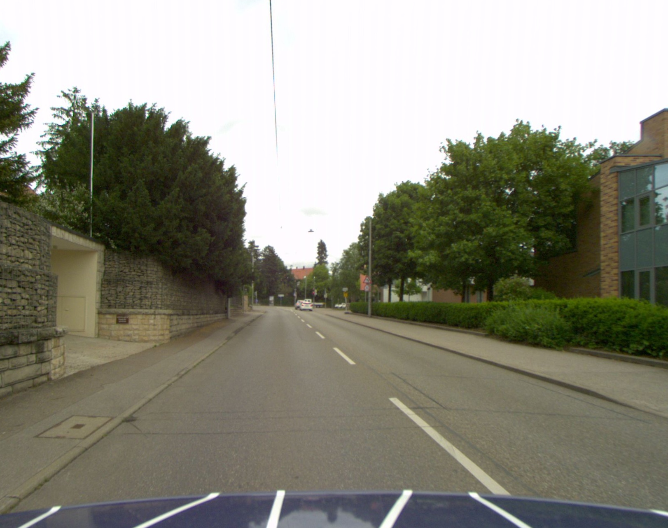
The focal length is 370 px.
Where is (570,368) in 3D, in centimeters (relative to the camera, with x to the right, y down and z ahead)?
(528, 245, 921)

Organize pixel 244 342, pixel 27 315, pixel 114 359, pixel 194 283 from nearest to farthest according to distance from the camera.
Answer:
pixel 27 315
pixel 114 359
pixel 244 342
pixel 194 283

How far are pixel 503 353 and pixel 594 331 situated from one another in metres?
2.48

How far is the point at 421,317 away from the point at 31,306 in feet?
71.1

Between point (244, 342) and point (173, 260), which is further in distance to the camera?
point (244, 342)

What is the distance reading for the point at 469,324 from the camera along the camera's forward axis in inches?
726

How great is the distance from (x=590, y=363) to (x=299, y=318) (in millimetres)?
18397

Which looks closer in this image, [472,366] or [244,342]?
[472,366]

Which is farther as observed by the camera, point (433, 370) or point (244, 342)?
point (244, 342)

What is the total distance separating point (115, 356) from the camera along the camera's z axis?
30.5 feet

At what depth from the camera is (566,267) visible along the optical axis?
75.7 feet

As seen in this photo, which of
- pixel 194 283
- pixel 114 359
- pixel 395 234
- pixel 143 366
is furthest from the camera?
pixel 395 234

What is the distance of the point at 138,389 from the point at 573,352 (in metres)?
11.6

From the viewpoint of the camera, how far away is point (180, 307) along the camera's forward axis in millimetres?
14793

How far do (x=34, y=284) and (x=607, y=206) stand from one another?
2097cm

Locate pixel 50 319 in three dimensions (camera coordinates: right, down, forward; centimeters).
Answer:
(-533, 101, 625)

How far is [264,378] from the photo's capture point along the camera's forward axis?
764 cm

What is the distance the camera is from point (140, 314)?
11566 mm

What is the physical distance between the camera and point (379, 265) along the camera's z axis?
115ft

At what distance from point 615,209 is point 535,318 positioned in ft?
25.8

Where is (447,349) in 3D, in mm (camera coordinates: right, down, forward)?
(3468, 2758, 12365)

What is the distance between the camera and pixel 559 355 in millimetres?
11045

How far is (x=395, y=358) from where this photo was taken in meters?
10.1
